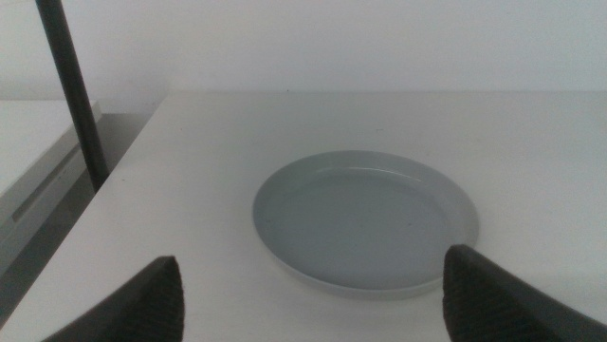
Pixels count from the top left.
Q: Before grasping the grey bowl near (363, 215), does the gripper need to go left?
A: No.
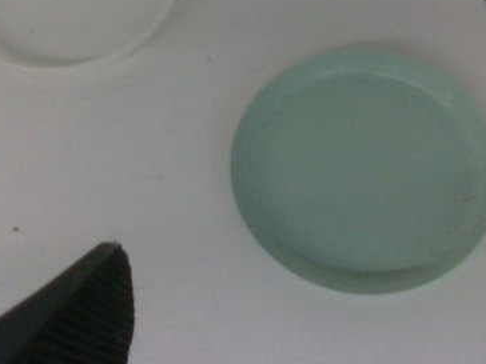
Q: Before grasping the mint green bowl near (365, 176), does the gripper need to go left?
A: No.
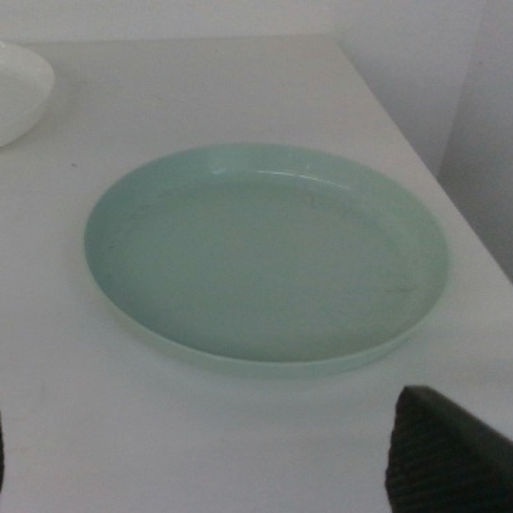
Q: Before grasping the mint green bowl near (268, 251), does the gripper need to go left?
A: No.
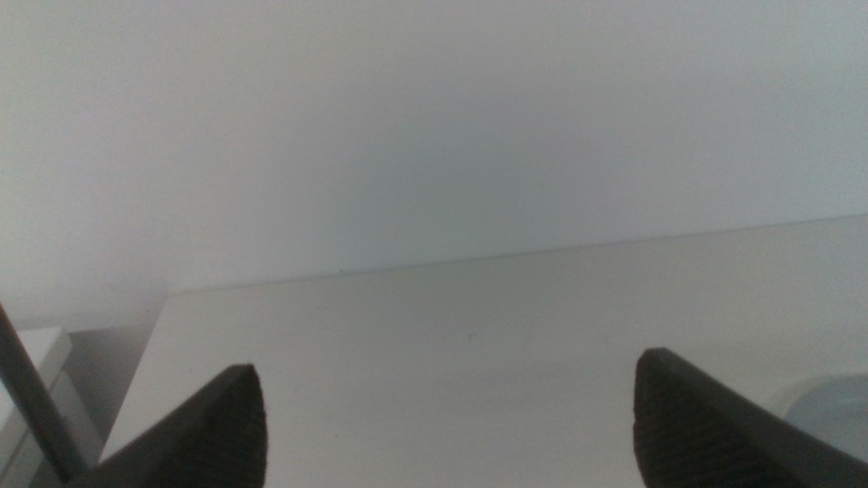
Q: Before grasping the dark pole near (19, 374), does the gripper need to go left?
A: Yes.
